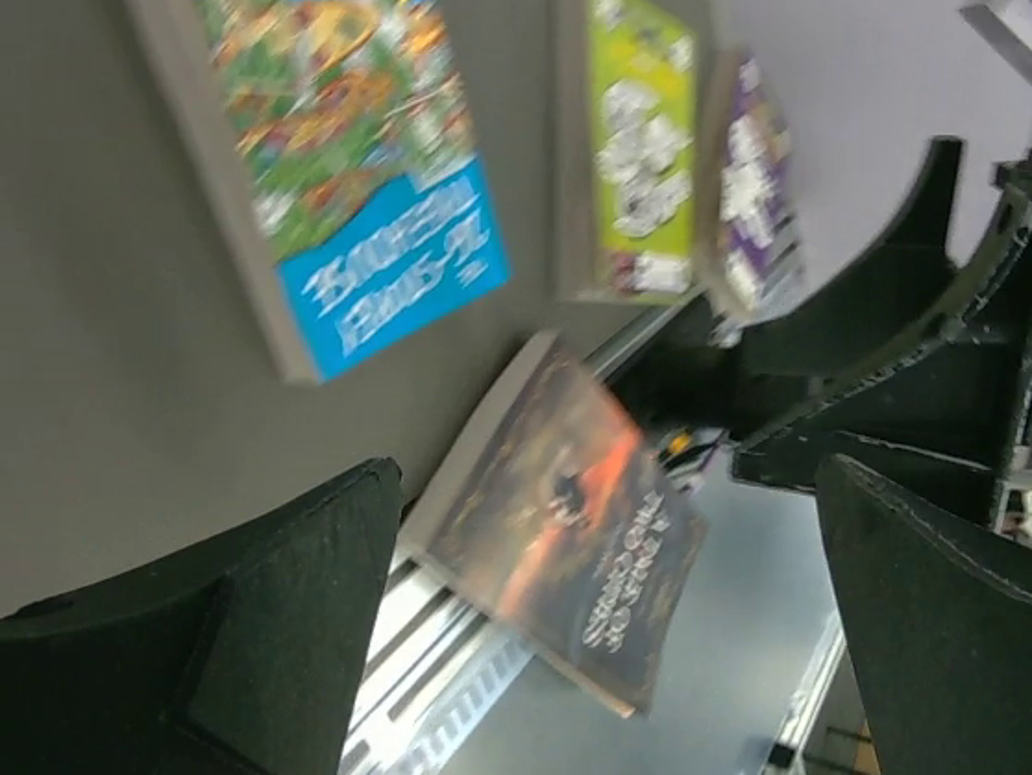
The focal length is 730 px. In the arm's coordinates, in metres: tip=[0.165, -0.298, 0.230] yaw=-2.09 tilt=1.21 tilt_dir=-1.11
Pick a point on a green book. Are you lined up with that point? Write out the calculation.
Green book: at (626, 56)
Going straight down, the gripper lands at: (156, 440)
Error right in the image: about 0.259 m
Error up in the image: about 0.233 m
Image right, in the arm's axes = (cos(yaw), sin(yaw)) = (cos(-2.09), sin(-2.09)) = (-0.496, -0.868)
Image up, in the arm's axes = (-sin(yaw), cos(yaw)) = (0.868, -0.496)
Move = error right * image right + error up * image up = 0.259 * (-0.496, -0.868) + 0.233 * (0.868, -0.496) = (0.074, -0.340) m
Target = tip + move = (0.165, -0.298) + (0.074, -0.340) = (0.239, -0.638) m
Distance to move = sqrt(0.074^2 + (-0.340)^2) = 0.348 m
Lined up (within 0.02 m)? 0.348 >= 0.02, so no
